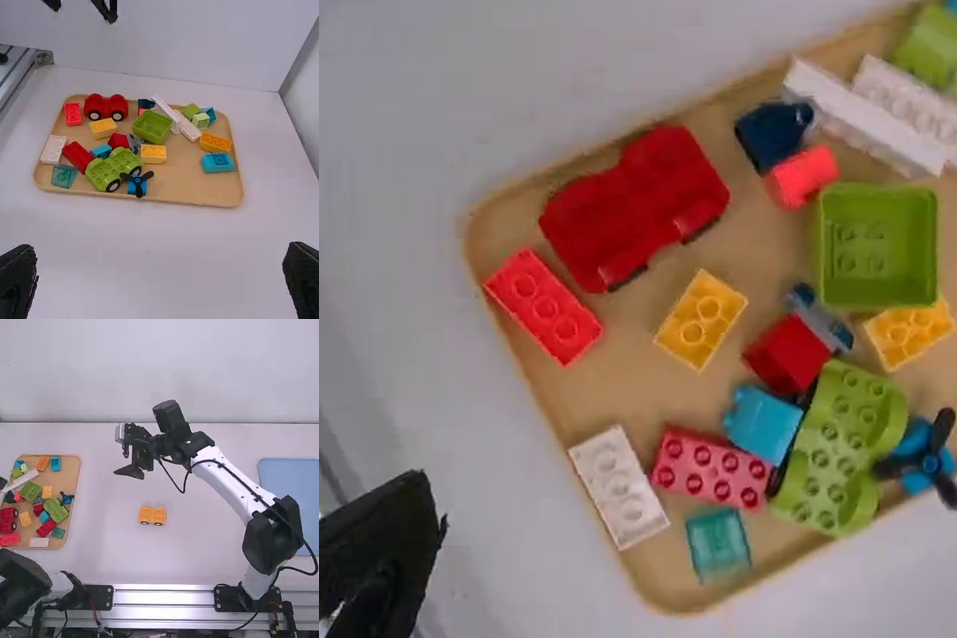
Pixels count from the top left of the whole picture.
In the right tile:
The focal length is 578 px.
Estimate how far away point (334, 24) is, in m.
0.314
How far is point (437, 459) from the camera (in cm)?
32.5
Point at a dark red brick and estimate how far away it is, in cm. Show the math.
Position in the image: (710, 466)
Edges: (655, 455), (767, 485)
Size in pixels = √((767 − 655)² + (485 − 455)²) = 116 px
Real size ≈ 6.4 cm
Distance = focal length × real size / size in pixels = 578 × 6.4 / 116 = 31.9 cm
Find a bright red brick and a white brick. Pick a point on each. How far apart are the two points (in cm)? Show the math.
Bright red brick: at (543, 307), depth ≈ 31.3 cm
White brick: at (617, 488), depth ≈ 31.9 cm
Difference in the image plane ≈ 10.8 cm
Depth difference = 31.9 − 31.3 = 0.6 cm
Straight-line distance = √(difference in the image plane² + depth difference²) = √(10.8² + 0.6²) = 10.8 cm
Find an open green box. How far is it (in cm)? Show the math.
Position in the image: (875, 248)
Edges: (875, 184), (875, 311)
Size in pixels = 311 − 184 = 127 px
Real size ≈ 6.6 cm
Distance = focal length × real size / size in pixels = 578 × 6.6 / 127 = 30.0 cm
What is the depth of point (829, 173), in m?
0.307
